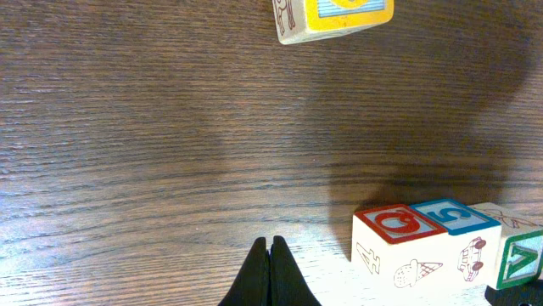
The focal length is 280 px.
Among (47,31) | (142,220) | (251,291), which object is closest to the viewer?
(251,291)

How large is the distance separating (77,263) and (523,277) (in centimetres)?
20.8

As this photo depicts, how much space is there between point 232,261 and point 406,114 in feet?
0.356

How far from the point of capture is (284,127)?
11.8cm

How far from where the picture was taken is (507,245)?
12.8 cm

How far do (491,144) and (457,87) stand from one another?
4.3 centimetres

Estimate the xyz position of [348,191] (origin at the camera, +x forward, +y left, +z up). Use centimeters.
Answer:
(13.5, -3.7, -1.9)

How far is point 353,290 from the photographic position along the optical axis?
0.495 feet

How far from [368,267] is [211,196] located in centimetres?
7.8

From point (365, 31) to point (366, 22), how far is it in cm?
3.7

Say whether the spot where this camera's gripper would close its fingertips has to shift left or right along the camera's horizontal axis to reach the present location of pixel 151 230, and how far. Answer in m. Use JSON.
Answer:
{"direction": "left", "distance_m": 0.049}

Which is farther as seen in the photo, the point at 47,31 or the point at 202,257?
the point at 202,257

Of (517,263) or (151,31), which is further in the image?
(517,263)

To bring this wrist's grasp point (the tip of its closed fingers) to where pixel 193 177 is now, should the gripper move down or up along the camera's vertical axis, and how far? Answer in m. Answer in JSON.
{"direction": "up", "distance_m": 0.024}

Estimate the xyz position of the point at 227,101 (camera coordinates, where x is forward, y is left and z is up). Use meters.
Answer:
(0.110, 0.018, 0.021)

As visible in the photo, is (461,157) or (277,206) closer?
(277,206)

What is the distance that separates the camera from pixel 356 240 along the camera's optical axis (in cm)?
13.4

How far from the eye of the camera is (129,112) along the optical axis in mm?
102

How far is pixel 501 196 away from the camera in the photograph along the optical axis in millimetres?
164

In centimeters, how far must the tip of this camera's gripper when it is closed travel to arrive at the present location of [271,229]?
3.3

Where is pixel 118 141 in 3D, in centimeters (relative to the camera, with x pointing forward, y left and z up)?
(10.3, 5.8, 0.5)

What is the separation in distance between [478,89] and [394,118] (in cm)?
5.1

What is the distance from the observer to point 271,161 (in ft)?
0.396

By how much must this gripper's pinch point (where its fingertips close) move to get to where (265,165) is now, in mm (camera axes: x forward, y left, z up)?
(25, 2, 29)

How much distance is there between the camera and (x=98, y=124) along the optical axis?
0.328 ft

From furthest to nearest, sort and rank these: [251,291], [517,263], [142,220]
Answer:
[517,263] > [142,220] > [251,291]

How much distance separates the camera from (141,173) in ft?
0.354
